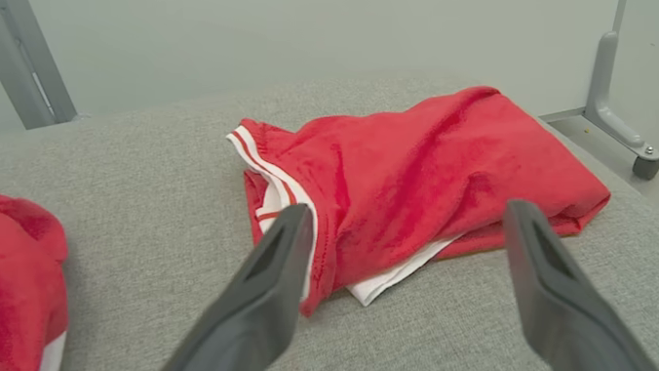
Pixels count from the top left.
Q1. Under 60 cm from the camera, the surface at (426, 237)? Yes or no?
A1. Yes.

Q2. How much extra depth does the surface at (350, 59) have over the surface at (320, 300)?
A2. About 58.3 cm.

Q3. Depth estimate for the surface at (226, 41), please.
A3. About 75.7 cm.

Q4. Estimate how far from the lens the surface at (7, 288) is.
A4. About 21.6 cm.

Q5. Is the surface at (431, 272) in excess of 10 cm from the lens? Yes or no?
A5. Yes.

